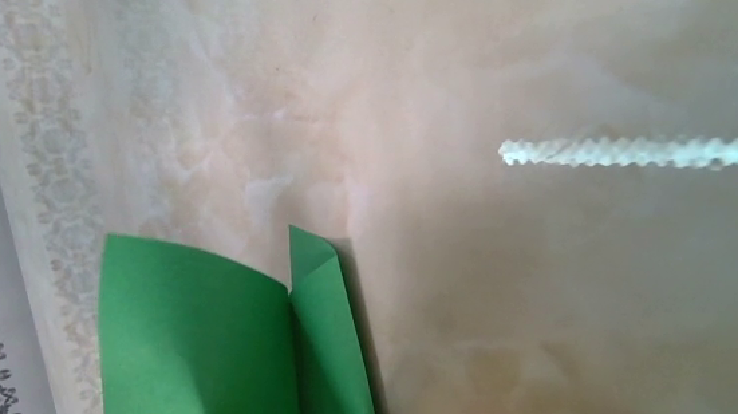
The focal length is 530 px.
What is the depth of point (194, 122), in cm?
13.1
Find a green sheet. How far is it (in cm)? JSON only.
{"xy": [229, 370], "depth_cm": 9.1}
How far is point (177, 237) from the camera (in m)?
0.158
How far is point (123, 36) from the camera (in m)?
0.159
